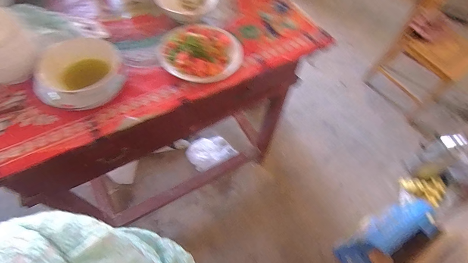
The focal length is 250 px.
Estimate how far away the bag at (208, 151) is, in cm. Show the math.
Endpoints: (189, 161), (227, 142)
Physical size ≈ 24.7 cm
Size in pixels = sqrt((227 - 189)^2 + (161 - 142)^2) = 42 px
Depth = focal length * physical size / size in pixels = 250 * 24.7 / 42 = 147.0 cm
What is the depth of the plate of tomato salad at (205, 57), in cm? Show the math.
Endpoints: (156, 53), (243, 53)
Physical size ≈ 21.9 cm
Size in pixels = 243 - 156 = 87 px
Depth = focal length * physical size / size in pixels = 250 * 21.9 / 87 = 62.9 cm
